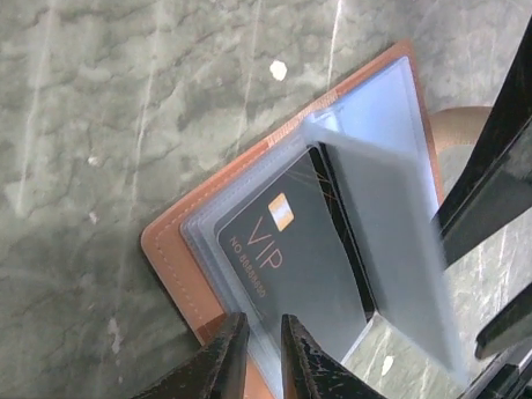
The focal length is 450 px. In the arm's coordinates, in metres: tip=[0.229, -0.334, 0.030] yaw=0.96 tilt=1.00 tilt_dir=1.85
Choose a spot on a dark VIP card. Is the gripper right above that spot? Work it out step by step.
Dark VIP card: pixel (282, 246)
Going straight down, the gripper lands at: (252, 319)
Error right in the image ≈ 0.014 m
Error up in the image ≈ 0.024 m
Image right, in the arm's axes = (cos(yaw), sin(yaw)) = (cos(0.96), sin(0.96)) = (0.574, 0.819)
Image up, in the arm's axes = (-sin(yaw), cos(yaw)) = (-0.819, 0.574)
Move = error right * image right + error up * image up = 0.014 * (0.574, 0.819) + 0.024 * (-0.819, 0.574) = (-0.012, 0.025) m
New position = tip + move = (0.229, -0.334) + (-0.012, 0.025) = (0.217, -0.309) m
Length of the move = sqrt((-0.012)^2 + 0.025^2) = 0.028 m
Lined up (within 0.02 m)? 0.028 >= 0.02, so no
